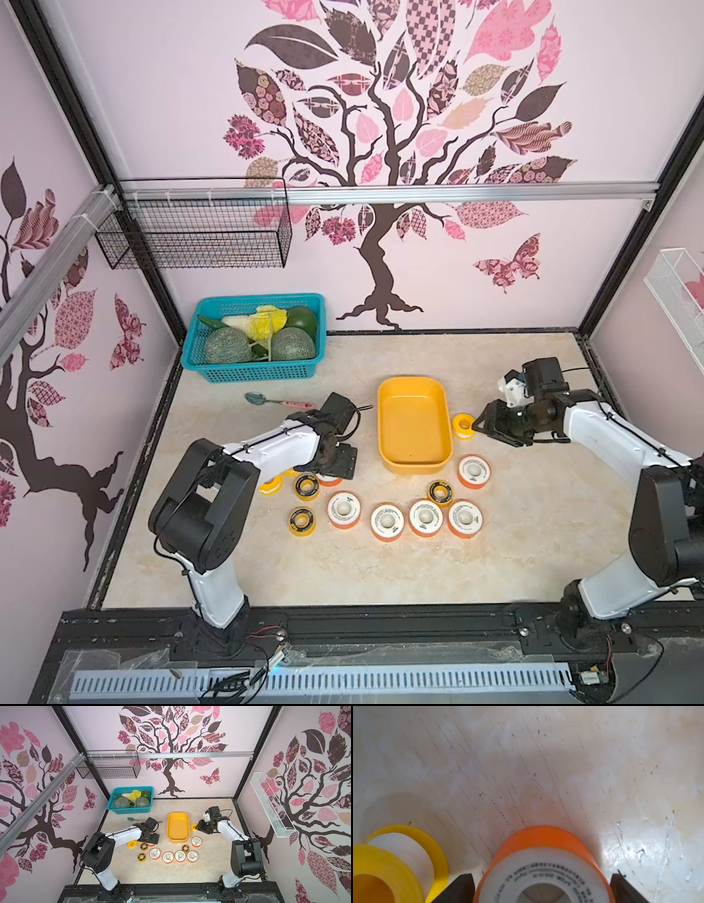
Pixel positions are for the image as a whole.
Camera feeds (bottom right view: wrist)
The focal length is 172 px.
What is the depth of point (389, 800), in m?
0.101
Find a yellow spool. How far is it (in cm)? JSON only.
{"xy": [365, 895], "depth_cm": 9.4}
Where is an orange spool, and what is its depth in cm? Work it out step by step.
Location: (544, 843)
Edges: (477, 886), (609, 886)
Size in the image = 609 - 477 = 132 px
Actual size ≈ 6.0 cm
Depth = focal length * actual size / size in the image = 172 * 6.0 / 132 = 7.8 cm
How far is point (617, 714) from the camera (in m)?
0.092
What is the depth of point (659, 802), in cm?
9.9
